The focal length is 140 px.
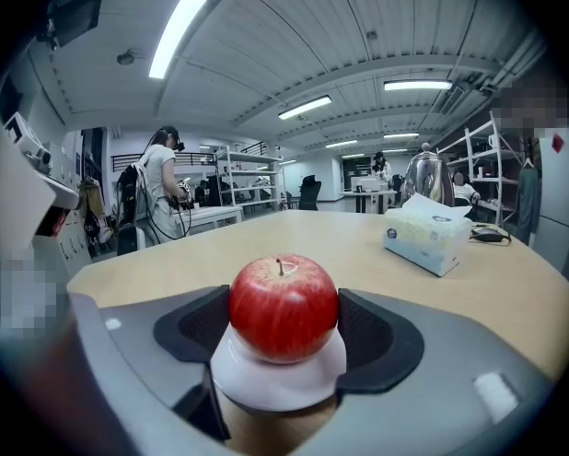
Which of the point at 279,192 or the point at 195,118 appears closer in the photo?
the point at 195,118

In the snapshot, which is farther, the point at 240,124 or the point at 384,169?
the point at 240,124

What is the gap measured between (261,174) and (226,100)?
2030 mm

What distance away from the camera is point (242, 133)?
3411 millimetres

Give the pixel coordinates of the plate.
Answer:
(280, 382)

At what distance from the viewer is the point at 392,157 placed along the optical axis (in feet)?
13.915

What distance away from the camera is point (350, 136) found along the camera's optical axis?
4410 millimetres

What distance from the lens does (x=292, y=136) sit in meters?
4.078

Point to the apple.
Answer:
(284, 304)

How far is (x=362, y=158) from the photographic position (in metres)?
4.478

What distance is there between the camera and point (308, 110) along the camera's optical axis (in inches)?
108.79

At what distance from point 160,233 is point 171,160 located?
1.742 ft

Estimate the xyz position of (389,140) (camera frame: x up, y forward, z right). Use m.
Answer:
(3.320, 4.005, 4.084)

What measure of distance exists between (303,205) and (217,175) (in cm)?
220.3

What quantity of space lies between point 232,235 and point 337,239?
329mm

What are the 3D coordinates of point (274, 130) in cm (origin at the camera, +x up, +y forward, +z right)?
(312.5, 385.6, -30.9)

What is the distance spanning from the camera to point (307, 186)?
8.048ft

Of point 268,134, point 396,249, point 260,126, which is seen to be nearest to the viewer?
point 396,249

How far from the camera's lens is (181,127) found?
228.7 centimetres
